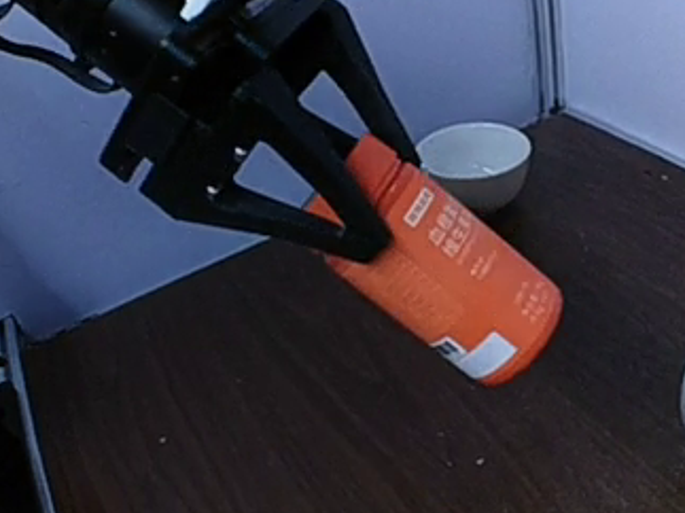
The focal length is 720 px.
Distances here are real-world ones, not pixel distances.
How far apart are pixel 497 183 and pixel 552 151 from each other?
0.571ft

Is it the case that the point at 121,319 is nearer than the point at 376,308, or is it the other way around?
the point at 376,308

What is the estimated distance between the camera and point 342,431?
0.526 metres

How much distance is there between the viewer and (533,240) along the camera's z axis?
26.48 inches

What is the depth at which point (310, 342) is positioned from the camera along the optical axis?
0.613 m

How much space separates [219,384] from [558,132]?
20.12 inches

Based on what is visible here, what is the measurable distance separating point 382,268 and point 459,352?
46 mm

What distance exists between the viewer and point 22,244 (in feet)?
2.273

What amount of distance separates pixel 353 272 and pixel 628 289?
40.3 cm

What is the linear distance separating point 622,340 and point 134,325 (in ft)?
1.461

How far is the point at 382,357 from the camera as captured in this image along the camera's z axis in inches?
22.94

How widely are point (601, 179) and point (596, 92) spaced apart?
17.6 centimetres

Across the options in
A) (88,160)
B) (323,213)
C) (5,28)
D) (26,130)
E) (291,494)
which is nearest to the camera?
(323,213)

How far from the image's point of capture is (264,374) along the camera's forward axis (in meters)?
0.591

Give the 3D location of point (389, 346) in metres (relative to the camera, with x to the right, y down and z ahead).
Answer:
(0.038, 0.075, 0.593)

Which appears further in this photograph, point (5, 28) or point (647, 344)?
point (5, 28)

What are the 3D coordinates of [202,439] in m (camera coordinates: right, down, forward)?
(-0.109, 0.142, 0.542)

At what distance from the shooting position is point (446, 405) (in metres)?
0.526

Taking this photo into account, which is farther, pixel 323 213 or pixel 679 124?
pixel 679 124

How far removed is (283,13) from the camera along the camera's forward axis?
24.9 cm

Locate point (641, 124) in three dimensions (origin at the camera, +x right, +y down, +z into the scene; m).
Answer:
(0.359, -0.159, 0.807)

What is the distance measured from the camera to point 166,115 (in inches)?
9.05

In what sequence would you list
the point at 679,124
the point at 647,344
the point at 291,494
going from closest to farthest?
the point at 291,494 < the point at 647,344 < the point at 679,124
